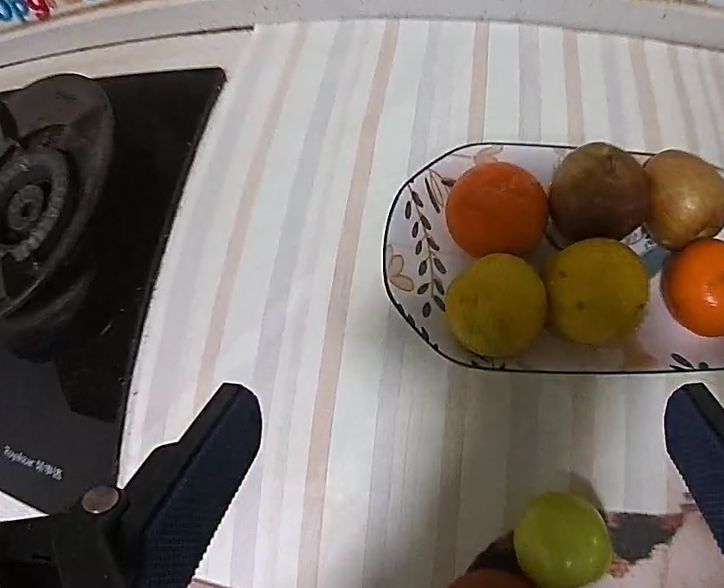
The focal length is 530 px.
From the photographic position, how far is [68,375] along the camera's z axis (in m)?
0.362

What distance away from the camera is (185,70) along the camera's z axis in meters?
0.453

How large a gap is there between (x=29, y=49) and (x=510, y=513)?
0.692 m

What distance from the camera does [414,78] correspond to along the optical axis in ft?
1.341

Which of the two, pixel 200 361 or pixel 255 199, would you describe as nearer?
pixel 200 361

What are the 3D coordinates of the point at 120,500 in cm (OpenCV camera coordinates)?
(-4.2, 3.5, 7.9)

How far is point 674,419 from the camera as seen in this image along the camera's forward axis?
0.096m

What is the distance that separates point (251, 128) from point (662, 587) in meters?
0.450

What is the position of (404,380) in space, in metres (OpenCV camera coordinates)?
(0.025, 0.055, 0.328)

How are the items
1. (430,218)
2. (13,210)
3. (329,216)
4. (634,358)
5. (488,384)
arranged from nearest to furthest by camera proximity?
(634,358)
(488,384)
(430,218)
(329,216)
(13,210)

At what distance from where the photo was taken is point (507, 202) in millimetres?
295

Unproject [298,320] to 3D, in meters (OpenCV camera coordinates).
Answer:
(-0.043, 0.018, 0.353)

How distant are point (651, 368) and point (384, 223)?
0.663ft

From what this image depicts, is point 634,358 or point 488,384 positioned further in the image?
point 488,384

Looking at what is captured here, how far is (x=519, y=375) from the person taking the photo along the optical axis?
31.6cm

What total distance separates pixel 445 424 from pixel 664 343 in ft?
0.484

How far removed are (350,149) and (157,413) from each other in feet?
0.792

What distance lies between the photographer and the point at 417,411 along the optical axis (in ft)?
1.050

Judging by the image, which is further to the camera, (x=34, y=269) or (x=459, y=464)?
(x=34, y=269)

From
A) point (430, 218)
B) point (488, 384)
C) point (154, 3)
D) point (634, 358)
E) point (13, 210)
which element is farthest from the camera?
point (154, 3)

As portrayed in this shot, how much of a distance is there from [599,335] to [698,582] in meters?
0.182

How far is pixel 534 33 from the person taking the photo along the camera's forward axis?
0.409 m

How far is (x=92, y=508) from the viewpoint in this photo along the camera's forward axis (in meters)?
0.076
